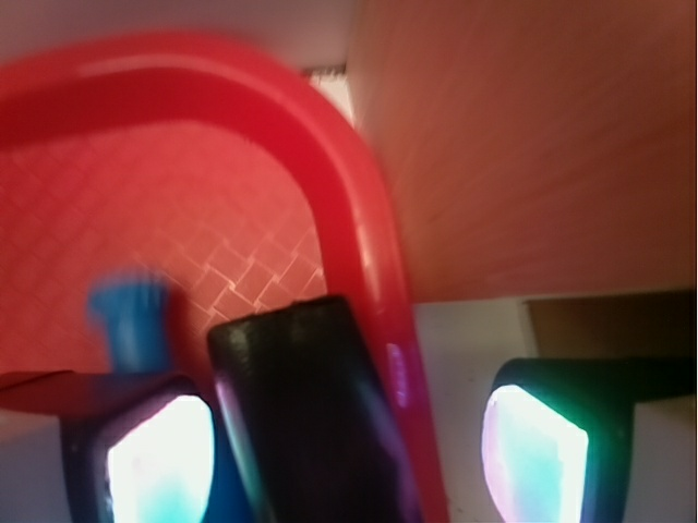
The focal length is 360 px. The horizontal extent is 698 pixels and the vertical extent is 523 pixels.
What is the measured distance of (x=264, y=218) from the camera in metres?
0.098

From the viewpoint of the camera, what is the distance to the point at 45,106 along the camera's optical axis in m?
0.085

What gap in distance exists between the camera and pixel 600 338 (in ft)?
0.275

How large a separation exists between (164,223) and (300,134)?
0.043 m

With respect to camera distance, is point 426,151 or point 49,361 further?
point 49,361

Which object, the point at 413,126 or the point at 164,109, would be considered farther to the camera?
the point at 164,109

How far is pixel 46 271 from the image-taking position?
0.287 feet

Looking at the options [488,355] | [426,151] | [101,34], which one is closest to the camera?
[426,151]

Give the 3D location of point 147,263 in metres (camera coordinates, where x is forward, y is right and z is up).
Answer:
(0.092, -0.048, 0.001)

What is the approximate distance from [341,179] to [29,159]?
0.085m

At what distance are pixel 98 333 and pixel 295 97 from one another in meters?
0.077

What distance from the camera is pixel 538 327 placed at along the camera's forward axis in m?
0.106

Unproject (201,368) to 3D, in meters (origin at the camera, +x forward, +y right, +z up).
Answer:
(0.090, -0.033, -0.026)

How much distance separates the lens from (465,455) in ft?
0.331

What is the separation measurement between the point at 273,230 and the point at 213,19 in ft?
0.187

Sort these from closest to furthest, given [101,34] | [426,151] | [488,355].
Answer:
[426,151] → [101,34] → [488,355]

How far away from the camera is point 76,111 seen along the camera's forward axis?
0.088m

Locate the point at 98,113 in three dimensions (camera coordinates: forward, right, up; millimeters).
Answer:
(91, -62, 40)

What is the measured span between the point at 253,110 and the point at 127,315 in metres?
0.058

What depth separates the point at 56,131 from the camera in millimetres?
91

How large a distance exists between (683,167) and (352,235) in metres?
0.065

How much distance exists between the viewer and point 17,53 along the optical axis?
0.080 m

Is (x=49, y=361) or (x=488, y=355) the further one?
(x=488, y=355)
